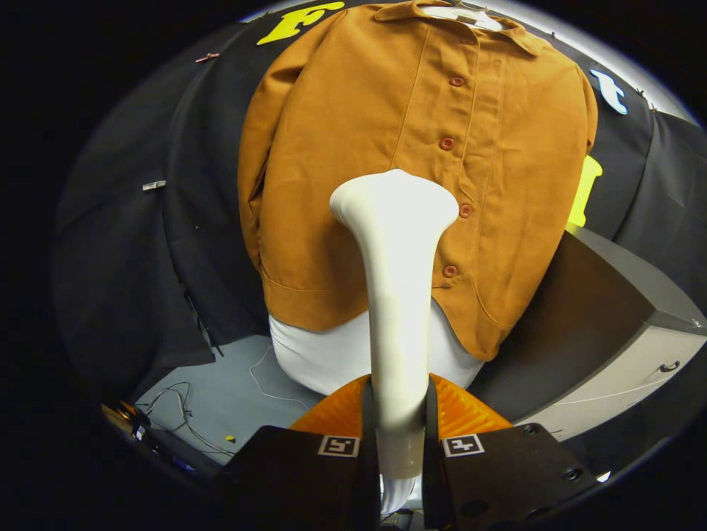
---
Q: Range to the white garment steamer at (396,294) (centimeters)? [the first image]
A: About 11.7 centimetres.
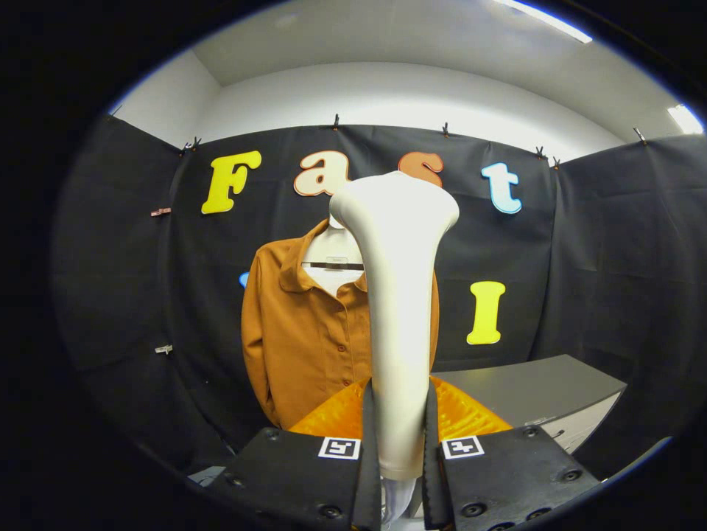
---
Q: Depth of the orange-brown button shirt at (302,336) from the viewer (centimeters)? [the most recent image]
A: It's roughly 47.4 centimetres from the lens.
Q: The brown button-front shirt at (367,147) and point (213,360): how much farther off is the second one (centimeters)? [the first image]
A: Point (213,360) is 92.0 centimetres farther back.
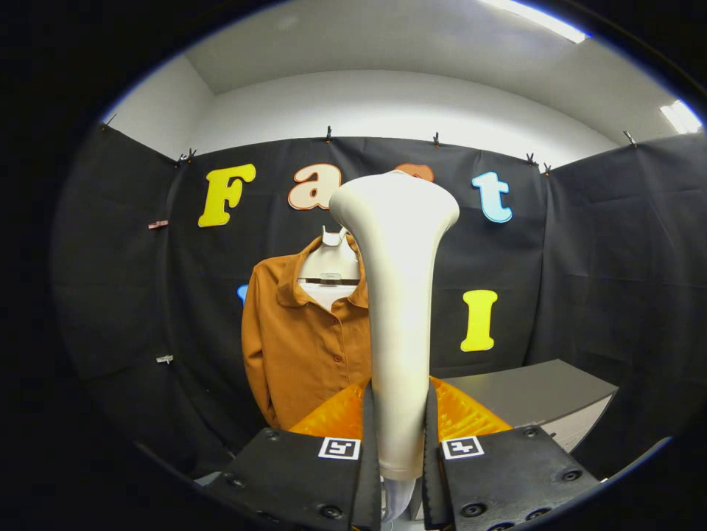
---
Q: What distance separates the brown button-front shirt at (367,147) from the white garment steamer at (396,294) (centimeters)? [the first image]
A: They're about 18.1 centimetres apart.
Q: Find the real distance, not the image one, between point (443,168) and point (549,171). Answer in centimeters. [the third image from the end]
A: Around 12.2 centimetres.
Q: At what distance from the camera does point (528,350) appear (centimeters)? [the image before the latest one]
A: Point (528,350) sits about 84.6 centimetres away.
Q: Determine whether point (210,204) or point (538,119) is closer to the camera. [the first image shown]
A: Point (538,119).
